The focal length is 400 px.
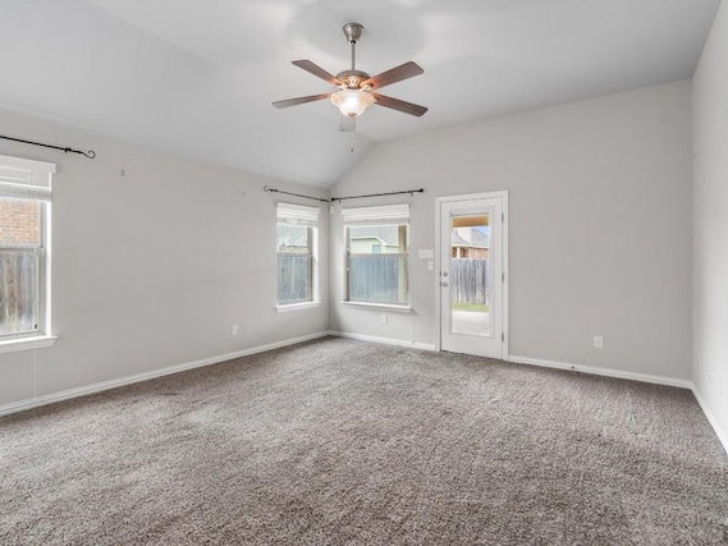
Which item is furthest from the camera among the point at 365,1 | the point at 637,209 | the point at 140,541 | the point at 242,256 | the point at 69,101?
the point at 242,256

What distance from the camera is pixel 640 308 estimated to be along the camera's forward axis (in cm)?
416

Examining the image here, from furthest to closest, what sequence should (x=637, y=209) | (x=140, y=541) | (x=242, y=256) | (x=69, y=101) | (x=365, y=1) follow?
1. (x=242, y=256)
2. (x=637, y=209)
3. (x=69, y=101)
4. (x=365, y=1)
5. (x=140, y=541)

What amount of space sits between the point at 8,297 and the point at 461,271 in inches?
187

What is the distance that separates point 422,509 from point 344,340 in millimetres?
4067

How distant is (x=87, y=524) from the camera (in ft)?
6.16

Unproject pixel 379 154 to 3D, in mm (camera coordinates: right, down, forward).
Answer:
(223, -1759, 5894)

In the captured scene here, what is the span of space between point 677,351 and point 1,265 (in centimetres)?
621

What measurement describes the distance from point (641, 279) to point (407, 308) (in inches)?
109

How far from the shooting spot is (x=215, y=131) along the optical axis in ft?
14.1

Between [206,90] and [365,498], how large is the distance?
3.70 metres

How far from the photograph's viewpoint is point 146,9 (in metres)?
2.74

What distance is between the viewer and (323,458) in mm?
2545

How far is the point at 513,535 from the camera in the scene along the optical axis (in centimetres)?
185

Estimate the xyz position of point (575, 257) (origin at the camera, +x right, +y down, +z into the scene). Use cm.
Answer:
(235, -17, 450)

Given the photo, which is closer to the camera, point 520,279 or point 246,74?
point 246,74

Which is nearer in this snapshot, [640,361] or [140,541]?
[140,541]

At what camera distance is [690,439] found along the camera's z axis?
2861 mm

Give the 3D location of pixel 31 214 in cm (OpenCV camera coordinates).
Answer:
(-291, -51, 341)

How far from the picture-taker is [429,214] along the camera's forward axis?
550 centimetres

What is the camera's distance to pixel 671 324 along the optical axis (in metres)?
4.01

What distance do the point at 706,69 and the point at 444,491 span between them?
152 inches

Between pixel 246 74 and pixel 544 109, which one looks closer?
pixel 246 74
